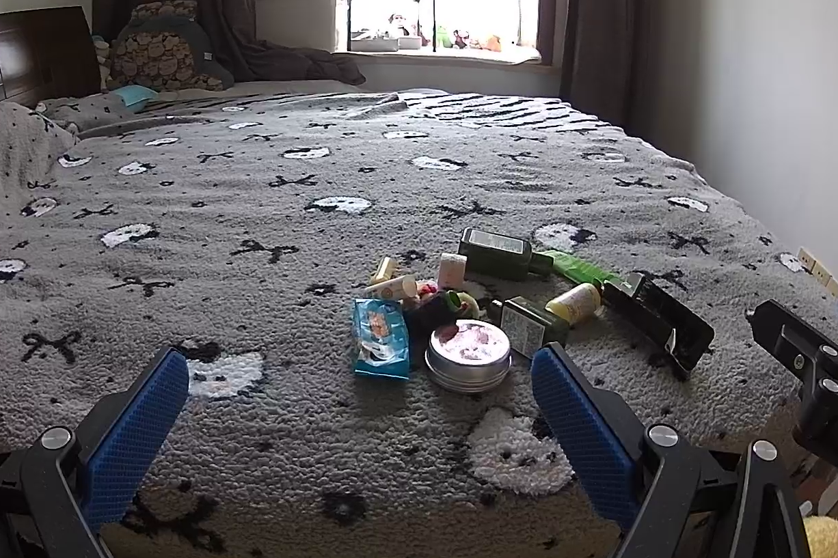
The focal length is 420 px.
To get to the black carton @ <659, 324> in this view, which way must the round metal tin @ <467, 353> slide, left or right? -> Right.
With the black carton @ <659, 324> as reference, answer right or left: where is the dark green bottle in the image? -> Left.
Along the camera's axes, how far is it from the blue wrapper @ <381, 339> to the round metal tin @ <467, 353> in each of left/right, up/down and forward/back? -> Right 6.4 centimetres, down 0.4 centimetres, back 3.5 centimetres.
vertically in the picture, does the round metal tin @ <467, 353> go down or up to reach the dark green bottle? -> Up.
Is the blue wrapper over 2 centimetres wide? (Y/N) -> Y.
